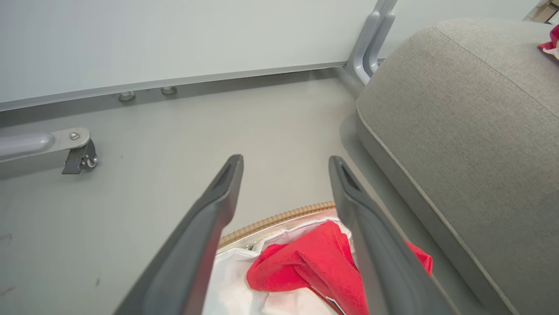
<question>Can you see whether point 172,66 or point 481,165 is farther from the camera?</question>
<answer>point 172,66</answer>
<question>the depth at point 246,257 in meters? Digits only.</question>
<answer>0.289</answer>
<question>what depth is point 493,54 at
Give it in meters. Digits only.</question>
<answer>0.297</answer>
